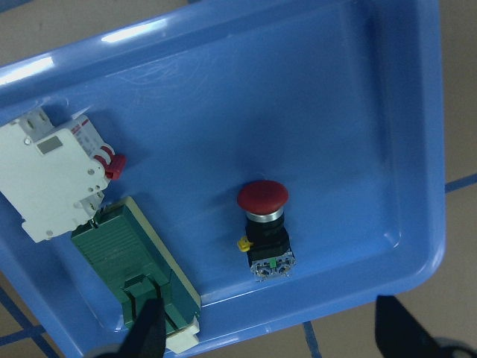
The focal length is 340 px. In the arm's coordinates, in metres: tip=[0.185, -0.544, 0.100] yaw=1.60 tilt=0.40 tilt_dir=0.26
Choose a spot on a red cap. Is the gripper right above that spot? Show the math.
Red cap: at (262, 197)
Spot straight below the gripper: (246, 207)
Offset right in the image ~ 0.012 m
Offset up in the image ~ 0.005 m
Image right, in the arm's axes = (cos(yaw), sin(yaw)) = (cos(1.60), sin(1.60)) = (-0.029, 1.000)
Image up, in the arm's axes = (-sin(yaw), cos(yaw)) = (-1.000, -0.029)
Move = offset right * image right + offset up * image up = 0.012 * (-0.029, 1.000) + 0.005 * (-1.000, -0.029) = (-0.005, 0.012) m
Target = tip + move = (0.185, -0.544) + (-0.005, 0.012) = (0.180, -0.532) m
Distance to move = sqrt((-0.005)**2 + 0.012**2) = 0.013 m
Lined up (within 0.02 m)? 0.013 < 0.02, so yes
